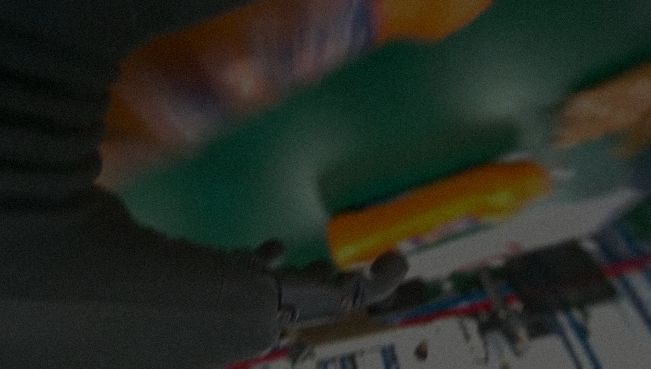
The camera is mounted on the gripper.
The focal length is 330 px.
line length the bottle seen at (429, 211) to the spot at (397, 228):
45 mm
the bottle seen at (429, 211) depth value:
409 mm
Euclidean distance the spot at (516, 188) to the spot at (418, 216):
120 mm
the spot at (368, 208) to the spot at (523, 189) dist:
189 mm
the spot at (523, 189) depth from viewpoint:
397 mm
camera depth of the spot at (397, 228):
414 mm
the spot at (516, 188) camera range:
396 mm
